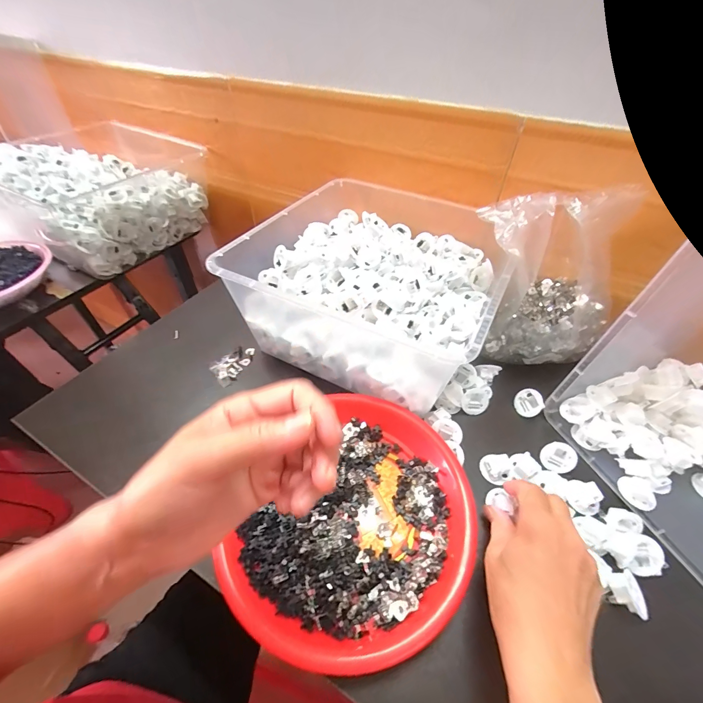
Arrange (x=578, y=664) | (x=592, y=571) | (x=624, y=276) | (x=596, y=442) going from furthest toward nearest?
(x=624, y=276) → (x=596, y=442) → (x=592, y=571) → (x=578, y=664)

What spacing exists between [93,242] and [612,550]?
0.753 metres

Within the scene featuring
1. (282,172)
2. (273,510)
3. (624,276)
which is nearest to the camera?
(273,510)

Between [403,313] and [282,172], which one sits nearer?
[403,313]

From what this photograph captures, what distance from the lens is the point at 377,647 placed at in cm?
24.9

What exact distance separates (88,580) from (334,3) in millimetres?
673

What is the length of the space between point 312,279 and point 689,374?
435mm

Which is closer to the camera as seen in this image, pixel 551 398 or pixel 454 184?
pixel 551 398

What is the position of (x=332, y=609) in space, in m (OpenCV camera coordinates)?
(-0.015, 0.203, 0.269)

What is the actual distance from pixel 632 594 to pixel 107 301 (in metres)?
1.605

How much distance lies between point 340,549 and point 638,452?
1.053ft

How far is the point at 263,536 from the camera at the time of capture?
0.998 feet

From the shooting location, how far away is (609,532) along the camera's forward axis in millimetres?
309

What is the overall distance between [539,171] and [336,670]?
545 mm

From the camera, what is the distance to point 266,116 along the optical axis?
0.548 meters

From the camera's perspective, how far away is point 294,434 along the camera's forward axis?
0.169 metres

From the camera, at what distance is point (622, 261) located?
1.322ft

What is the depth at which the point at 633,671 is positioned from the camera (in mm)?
350

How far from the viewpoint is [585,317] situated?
16.35 inches

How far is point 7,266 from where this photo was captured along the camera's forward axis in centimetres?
54.4

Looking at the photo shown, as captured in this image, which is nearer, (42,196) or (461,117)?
(461,117)

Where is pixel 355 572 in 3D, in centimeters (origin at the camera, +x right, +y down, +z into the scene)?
(0.3, 18.4, 28.5)

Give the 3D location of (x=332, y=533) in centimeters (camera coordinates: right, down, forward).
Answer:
(-1.7, 16.2, 30.3)
